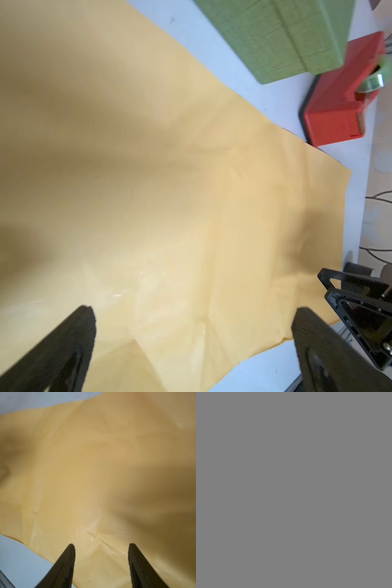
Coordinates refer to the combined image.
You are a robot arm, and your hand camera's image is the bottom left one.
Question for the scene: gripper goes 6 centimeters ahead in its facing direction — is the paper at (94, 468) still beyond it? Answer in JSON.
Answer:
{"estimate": true}
